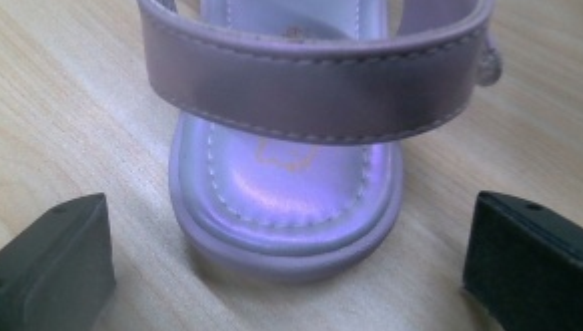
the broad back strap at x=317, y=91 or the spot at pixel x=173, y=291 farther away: spot at pixel x=173, y=291
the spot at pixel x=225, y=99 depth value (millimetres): 63
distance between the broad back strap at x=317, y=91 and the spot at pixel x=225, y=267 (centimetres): 5.7
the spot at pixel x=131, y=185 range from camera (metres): 0.110
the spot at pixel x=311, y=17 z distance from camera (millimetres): 128
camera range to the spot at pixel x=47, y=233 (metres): 0.069
